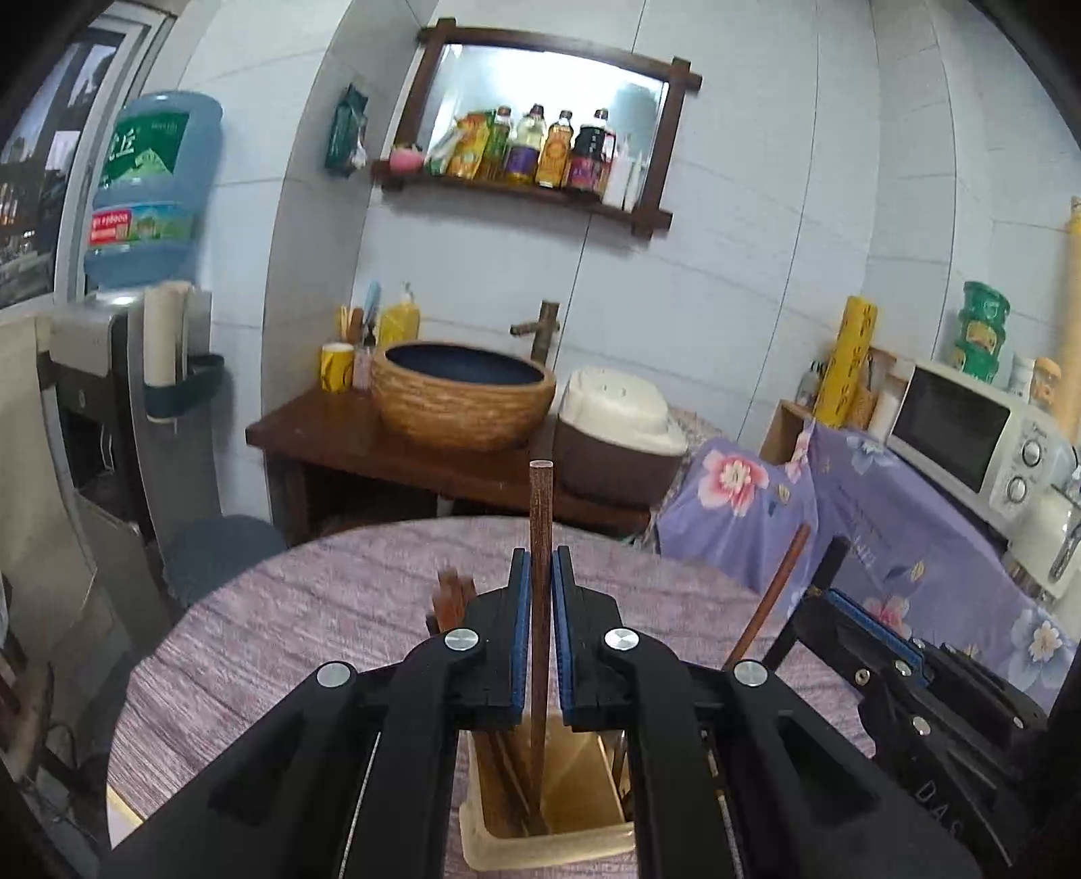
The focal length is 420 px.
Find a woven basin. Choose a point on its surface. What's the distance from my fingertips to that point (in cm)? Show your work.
Where the fingertips would meet: pixel (541, 561), depth ≈ 13.1 cm
Woven basin: pixel (448, 395), depth ≈ 66.7 cm
Forward = object depth - fingertip depth = 66.7 - 13.1 = 53.6 cm
Right of the fingertips ≈ -15.4 cm
Down from the fingertips ≈ -13.1 cm
Distance = sqrt(forward^2 + right^2 + down^2) = sqrt(53.6^2 + (-15.4)^2 + (-13.1)^2) = 57.3 cm
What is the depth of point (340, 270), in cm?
88.7
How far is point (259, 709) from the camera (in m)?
0.236
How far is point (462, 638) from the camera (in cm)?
7.9
